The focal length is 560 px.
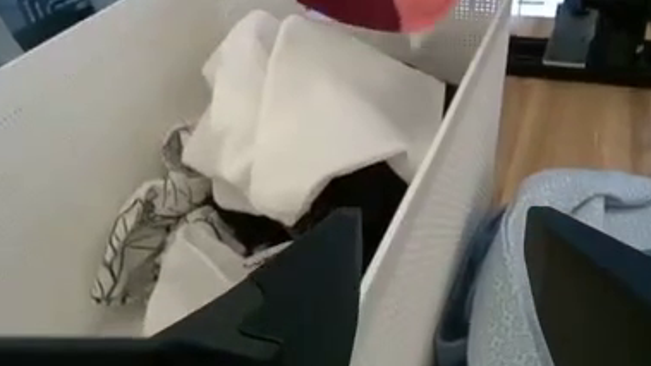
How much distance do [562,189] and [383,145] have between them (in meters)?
0.13

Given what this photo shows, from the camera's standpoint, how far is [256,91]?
1.357 ft

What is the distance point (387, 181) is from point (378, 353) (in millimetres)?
162

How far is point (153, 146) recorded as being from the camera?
494 millimetres

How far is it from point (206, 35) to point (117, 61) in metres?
0.11

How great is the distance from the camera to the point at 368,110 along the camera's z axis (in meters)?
0.37

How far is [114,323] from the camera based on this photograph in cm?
47.0

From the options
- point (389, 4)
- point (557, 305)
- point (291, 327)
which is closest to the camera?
point (291, 327)

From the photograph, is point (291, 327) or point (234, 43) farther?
point (234, 43)

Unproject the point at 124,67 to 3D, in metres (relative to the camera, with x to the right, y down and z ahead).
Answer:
(-0.160, -0.093, 0.460)

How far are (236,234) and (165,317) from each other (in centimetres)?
8.8

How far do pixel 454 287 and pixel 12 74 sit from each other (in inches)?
13.02

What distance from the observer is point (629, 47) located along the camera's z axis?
24.77 inches

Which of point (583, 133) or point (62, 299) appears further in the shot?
point (583, 133)

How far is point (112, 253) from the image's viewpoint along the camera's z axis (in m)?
0.46

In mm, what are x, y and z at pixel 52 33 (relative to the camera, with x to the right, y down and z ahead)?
(-653, -362, 1383)

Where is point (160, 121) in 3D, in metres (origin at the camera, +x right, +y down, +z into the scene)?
(-0.142, -0.055, 0.498)

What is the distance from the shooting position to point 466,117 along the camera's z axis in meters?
0.29

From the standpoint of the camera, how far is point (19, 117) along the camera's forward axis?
388 mm

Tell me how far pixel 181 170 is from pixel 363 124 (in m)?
0.20

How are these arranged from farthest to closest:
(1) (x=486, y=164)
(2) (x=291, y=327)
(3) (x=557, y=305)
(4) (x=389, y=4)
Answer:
(1) (x=486, y=164) > (4) (x=389, y=4) > (3) (x=557, y=305) > (2) (x=291, y=327)

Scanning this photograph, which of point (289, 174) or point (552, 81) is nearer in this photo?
point (289, 174)

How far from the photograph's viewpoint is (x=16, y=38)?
4.286ft
